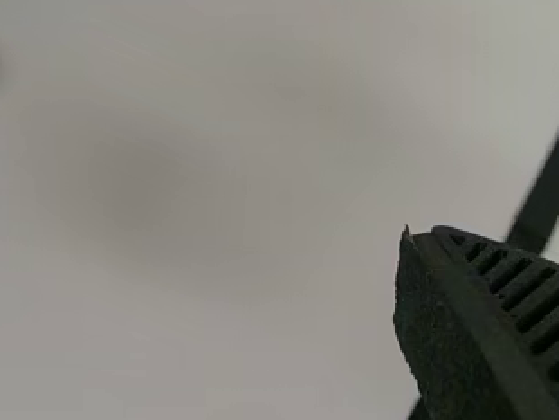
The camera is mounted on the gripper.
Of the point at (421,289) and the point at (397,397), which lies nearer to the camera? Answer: The point at (421,289).
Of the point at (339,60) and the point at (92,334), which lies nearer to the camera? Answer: The point at (92,334).
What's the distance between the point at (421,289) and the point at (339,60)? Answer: Around 24.9 cm.
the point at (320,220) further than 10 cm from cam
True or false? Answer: True.
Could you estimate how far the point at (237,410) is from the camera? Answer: Around 28.4 cm.
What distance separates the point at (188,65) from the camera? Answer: Around 32.7 cm.
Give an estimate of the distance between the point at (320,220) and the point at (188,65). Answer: Around 9.4 cm.
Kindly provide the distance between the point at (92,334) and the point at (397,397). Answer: Around 12.8 cm.
